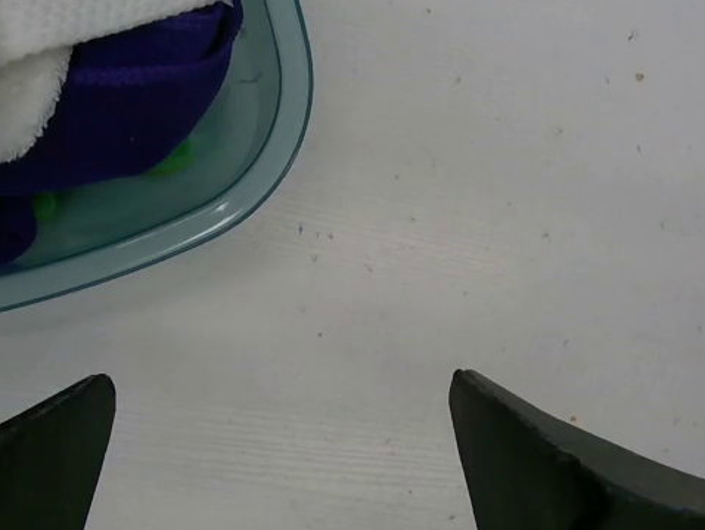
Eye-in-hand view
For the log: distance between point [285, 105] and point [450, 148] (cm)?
13.3 centimetres.

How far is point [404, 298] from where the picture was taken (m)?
0.353 metres.

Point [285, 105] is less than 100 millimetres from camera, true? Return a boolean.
False

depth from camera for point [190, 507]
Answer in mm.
322 millimetres.

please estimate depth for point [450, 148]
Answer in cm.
36.1 centimetres.

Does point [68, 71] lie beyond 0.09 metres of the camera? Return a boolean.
True

